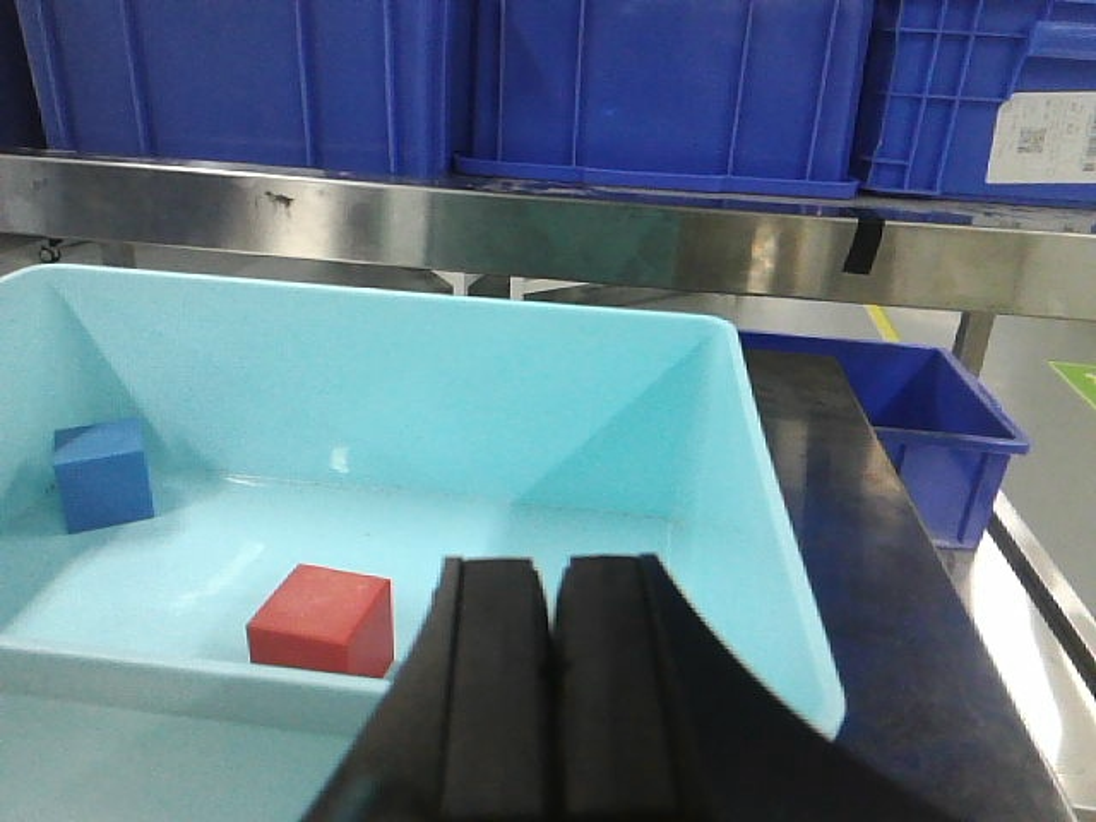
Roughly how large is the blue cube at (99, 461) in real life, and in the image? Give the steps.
True span ~ 4.4 cm
Edge pixels: (93, 425), (111, 525)
Span in the image = sqrt((111 - 93)**2 + (525 - 425)**2) = 102 px
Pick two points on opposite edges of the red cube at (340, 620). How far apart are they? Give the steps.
True span ~ 4.6 cm
Edge pixels: (257, 610), (392, 627)
Span in the image = sqrt((392 - 257)**2 + (627 - 610)**2) = 136 px
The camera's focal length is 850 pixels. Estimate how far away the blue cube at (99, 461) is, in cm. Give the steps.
Depth = focal length * true span / span in the image = 850 * 4.4 / 102 = 36.7 cm
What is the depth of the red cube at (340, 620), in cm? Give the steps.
Depth = focal length * true span / span in the image = 850 * 4.6 / 136 = 28.7 cm
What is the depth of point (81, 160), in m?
0.619
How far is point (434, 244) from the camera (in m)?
0.596
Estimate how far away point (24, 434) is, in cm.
37.0
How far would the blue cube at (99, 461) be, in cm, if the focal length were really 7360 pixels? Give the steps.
Depth = focal length * true span / span in the image = 7360 * 4.4 / 102 = 317.5 cm
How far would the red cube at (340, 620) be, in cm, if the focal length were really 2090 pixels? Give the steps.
Depth = focal length * true span / span in the image = 2090 * 4.6 / 136 = 70.7 cm
